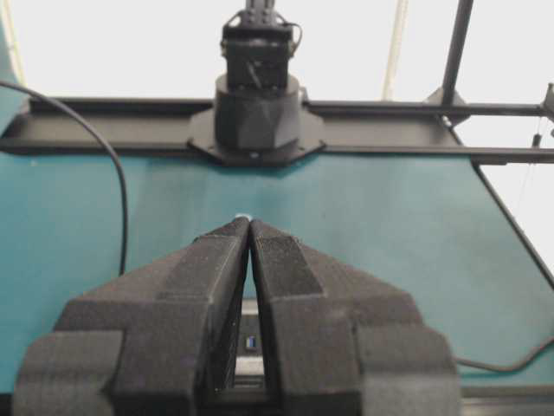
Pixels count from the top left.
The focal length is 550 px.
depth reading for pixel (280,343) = 0.061 meters
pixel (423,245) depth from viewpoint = 0.601 meters
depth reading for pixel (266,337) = 0.073 meters
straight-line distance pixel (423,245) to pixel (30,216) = 0.446 meters
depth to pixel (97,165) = 0.739 meters
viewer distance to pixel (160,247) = 0.584 meters
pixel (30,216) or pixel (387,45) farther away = Pixel (387,45)
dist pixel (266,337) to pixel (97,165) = 0.708 meters
